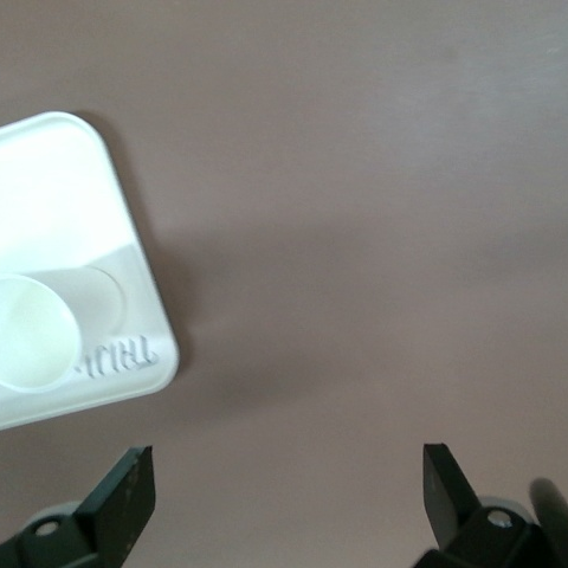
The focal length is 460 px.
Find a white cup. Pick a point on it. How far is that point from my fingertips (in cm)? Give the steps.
Where the fingertips would meet: at (288, 452), depth: about 16.4 cm
White cup: at (10, 342), depth: about 32.7 cm
Ahead = object depth - fingertip depth = 32.7 - 16.4 = 16.3 cm
Right of the fingertips: about -21.1 cm
Down from the fingertips: about -1.9 cm
Distance = sqrt(ahead^2 + right^2 + down^2) = sqrt(16.3^2 + (-21.1)^2 + (-1.9)^2) = 26.7 cm
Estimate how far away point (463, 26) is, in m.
0.306
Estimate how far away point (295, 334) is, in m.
0.362
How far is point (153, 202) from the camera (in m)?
0.346
